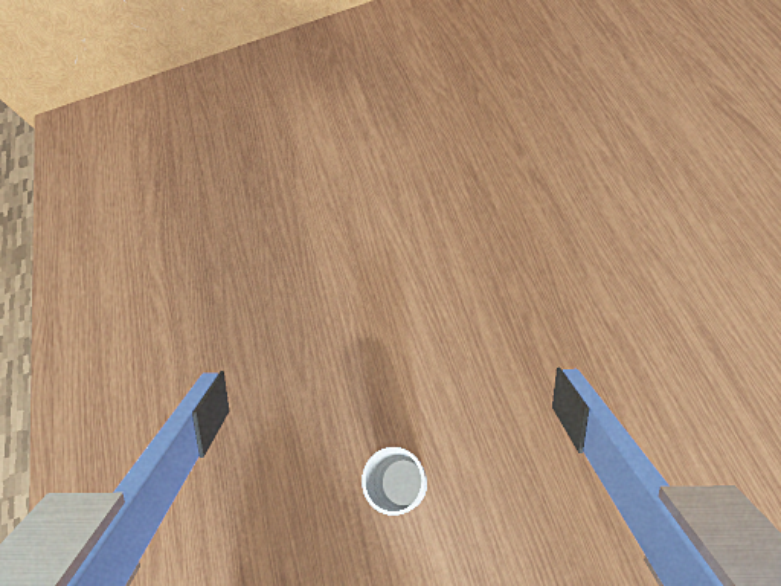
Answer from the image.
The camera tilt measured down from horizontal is 66 degrees.
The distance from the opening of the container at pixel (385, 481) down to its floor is 52mm.
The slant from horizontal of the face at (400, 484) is 0 degrees.
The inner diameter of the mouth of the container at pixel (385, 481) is 29mm.
